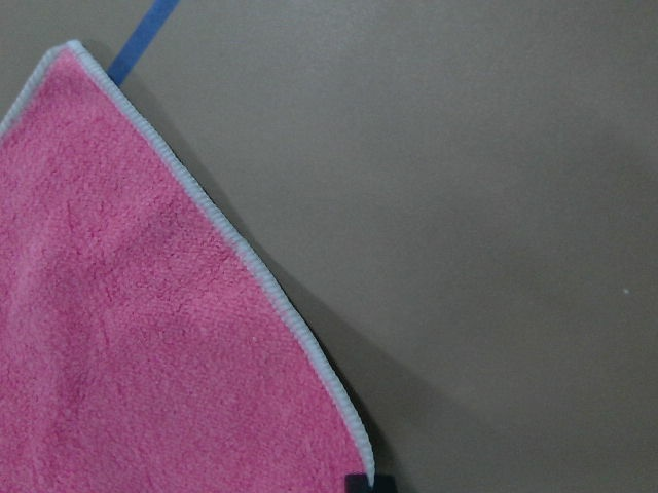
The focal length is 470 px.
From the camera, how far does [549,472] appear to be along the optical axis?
0.511 feet

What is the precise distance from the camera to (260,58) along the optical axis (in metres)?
0.185

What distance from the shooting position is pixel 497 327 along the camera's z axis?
16.0 centimetres

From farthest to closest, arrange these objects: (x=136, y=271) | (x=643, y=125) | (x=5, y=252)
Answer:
(x=5, y=252), (x=136, y=271), (x=643, y=125)

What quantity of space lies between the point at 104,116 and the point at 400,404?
0.172 metres

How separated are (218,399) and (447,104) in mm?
141

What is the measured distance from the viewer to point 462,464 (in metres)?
0.164

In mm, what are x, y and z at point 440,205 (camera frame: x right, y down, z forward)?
(39, -14, 165)

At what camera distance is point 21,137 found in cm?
22.2

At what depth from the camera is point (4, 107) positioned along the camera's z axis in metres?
0.225

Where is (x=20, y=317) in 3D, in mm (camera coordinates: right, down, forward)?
(-144, 34, 220)

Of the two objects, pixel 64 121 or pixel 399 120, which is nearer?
pixel 399 120

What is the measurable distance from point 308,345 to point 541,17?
13.8 cm

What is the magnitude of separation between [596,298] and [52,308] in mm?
219

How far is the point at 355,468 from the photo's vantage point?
0.172 m

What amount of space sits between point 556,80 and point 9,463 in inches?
11.15

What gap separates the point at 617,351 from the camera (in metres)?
0.150

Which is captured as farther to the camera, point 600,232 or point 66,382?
point 66,382

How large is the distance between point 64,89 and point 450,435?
217mm

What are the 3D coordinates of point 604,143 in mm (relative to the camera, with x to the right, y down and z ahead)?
(87, -32, 150)

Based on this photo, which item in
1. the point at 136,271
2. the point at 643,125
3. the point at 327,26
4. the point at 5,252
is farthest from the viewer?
the point at 5,252

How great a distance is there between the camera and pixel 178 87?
19.6 cm

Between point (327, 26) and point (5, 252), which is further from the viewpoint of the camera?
point (5, 252)
